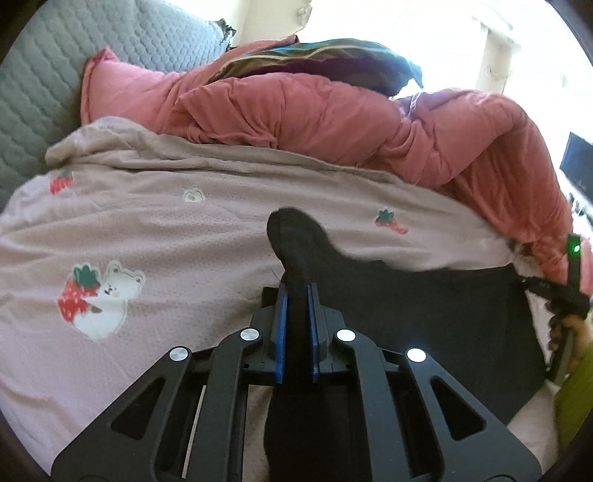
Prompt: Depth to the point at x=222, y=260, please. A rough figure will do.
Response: 22 cm.

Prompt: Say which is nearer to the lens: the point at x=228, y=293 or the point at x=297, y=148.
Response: The point at x=228, y=293.

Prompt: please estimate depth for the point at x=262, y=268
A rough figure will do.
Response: Roughly 23 cm from the viewpoint.

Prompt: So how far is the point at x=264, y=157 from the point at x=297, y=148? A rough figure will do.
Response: 7 cm

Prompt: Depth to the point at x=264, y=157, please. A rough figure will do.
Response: About 38 cm from the camera.

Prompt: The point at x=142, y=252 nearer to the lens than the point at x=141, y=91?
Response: yep

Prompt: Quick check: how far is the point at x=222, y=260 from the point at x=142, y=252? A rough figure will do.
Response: Close to 9 cm.

